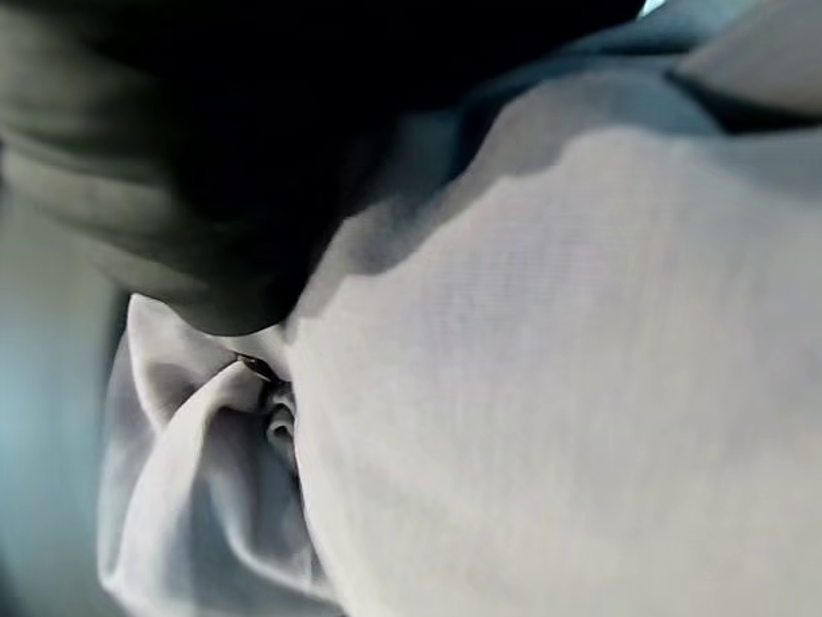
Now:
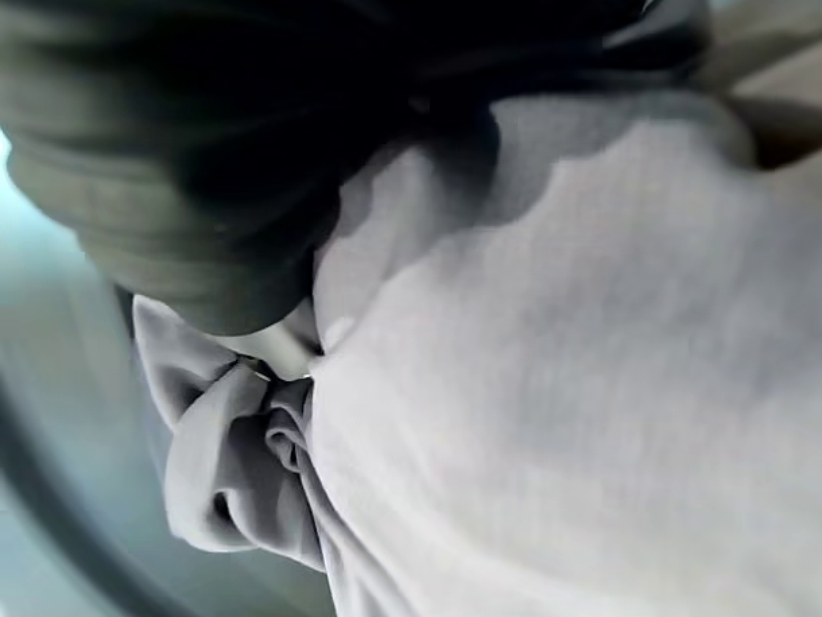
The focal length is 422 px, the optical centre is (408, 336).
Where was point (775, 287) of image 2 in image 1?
out of view
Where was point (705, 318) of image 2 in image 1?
out of view
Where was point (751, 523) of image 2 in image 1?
out of view
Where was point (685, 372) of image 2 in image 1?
out of view
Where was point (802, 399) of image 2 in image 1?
out of view
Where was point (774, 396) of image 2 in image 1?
out of view
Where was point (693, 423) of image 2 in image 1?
out of view
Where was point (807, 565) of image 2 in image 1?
out of view
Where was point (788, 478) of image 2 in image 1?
out of view
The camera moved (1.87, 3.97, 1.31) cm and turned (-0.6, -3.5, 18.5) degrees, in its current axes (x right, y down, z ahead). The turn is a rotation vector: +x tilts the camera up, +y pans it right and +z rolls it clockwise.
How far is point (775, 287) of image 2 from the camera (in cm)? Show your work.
In image 1: out of view, so can't triangulate
Estimated depth ≈ 4.4 cm
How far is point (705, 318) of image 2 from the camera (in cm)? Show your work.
In image 1: out of view, so can't triangulate
Estimated depth ≈ 4.7 cm
